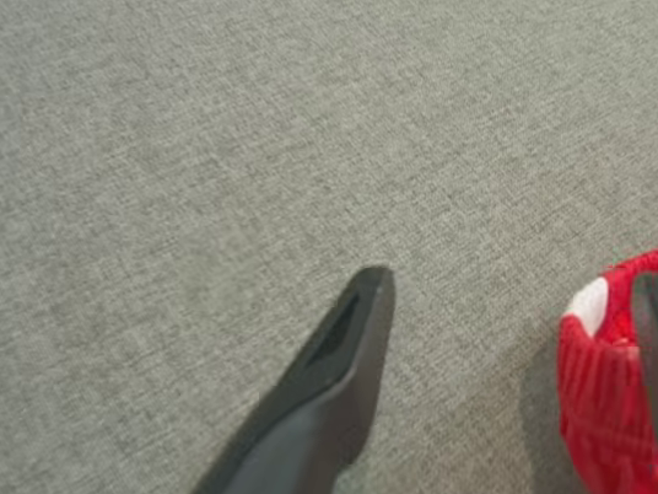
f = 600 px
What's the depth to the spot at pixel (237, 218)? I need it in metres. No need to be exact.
Depth: 0.15 meters.
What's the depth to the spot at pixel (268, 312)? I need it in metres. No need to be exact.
Depth: 0.13 meters.
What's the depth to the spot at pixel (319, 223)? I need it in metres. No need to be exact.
Depth: 0.15 meters.
